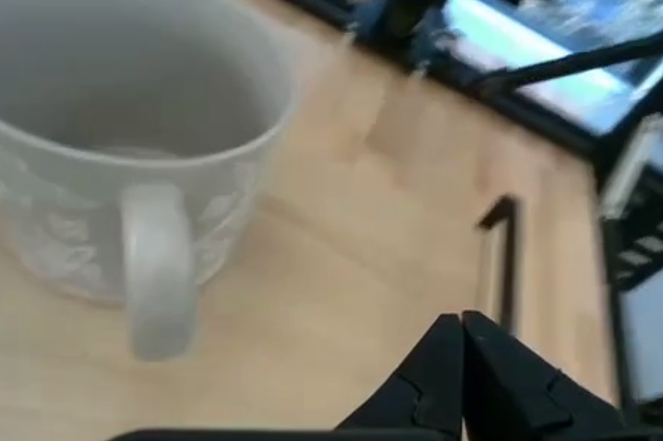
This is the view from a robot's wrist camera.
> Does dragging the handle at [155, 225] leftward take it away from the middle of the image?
Yes
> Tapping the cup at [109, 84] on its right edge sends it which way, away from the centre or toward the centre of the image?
Away from the centre
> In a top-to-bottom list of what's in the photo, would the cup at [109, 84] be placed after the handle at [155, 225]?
No
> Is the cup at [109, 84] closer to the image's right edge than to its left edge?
No
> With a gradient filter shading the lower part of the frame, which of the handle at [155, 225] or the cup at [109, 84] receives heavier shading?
The handle
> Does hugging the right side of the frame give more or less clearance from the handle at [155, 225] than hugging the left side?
More
